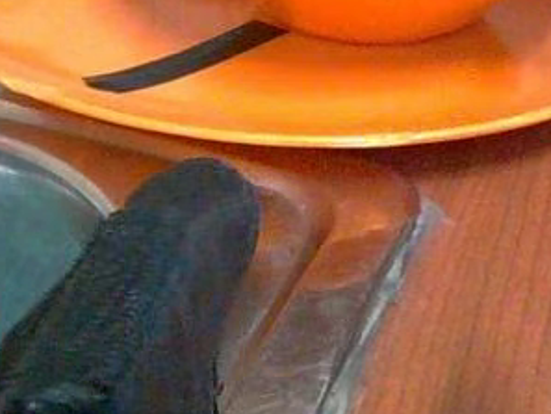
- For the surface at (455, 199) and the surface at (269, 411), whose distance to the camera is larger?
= surface at (455, 199)
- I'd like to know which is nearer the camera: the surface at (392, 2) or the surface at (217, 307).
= surface at (217, 307)
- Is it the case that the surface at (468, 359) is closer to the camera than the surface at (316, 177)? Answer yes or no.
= Yes
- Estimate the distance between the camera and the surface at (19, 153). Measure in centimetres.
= 23.5
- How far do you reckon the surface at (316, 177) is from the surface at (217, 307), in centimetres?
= 12.9
